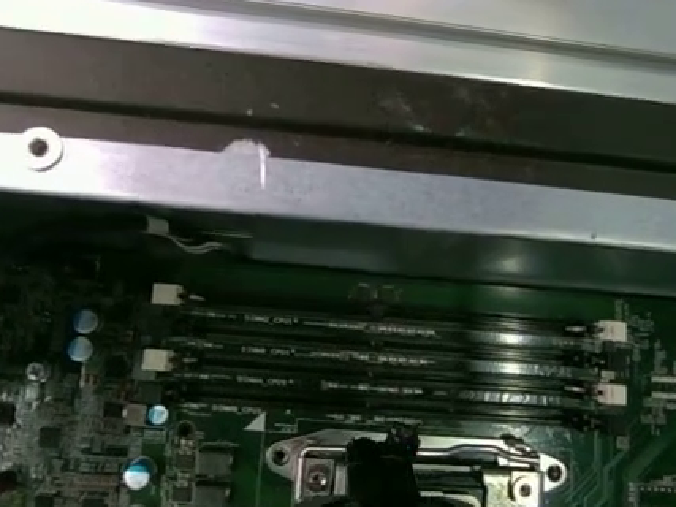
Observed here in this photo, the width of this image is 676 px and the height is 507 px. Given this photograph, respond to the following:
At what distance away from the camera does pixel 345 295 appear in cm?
22.2

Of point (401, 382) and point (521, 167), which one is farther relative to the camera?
point (401, 382)

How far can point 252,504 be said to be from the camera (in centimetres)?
21.2

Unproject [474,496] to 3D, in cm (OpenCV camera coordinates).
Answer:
(4.5, 8.1, 21.2)

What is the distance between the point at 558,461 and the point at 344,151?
0.617 feet

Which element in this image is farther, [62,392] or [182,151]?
[62,392]

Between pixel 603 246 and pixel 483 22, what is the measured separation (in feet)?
0.686

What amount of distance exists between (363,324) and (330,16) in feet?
0.411

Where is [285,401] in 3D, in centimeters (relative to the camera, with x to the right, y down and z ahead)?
(-1.8, 5.0, 21.6)

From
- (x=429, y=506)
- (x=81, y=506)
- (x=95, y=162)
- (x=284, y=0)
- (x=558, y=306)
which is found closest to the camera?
(x=95, y=162)

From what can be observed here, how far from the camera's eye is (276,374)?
0.216 m

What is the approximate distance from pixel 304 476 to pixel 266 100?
16.7 cm

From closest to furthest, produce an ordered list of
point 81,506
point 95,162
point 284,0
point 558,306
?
point 95,162
point 81,506
point 558,306
point 284,0

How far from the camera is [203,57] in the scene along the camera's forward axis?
0.071 m

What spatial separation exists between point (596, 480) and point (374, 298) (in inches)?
3.98

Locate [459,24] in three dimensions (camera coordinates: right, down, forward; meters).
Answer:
(0.051, -0.096, 0.258)

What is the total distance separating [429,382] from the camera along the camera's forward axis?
0.220 meters

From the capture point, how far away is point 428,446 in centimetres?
21.7

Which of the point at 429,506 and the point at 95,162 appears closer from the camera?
the point at 95,162

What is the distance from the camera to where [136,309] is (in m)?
0.215

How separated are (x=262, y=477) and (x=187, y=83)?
170 millimetres

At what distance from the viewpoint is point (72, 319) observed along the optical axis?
21.2 cm

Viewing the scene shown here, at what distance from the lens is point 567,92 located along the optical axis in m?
0.075
